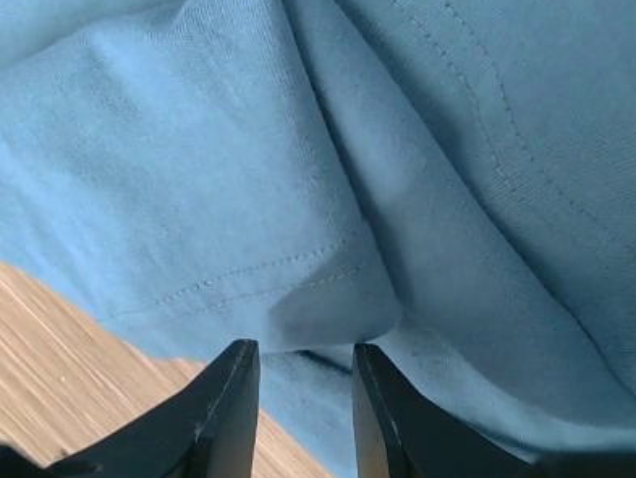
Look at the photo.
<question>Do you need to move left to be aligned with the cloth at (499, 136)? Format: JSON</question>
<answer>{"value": false}</answer>
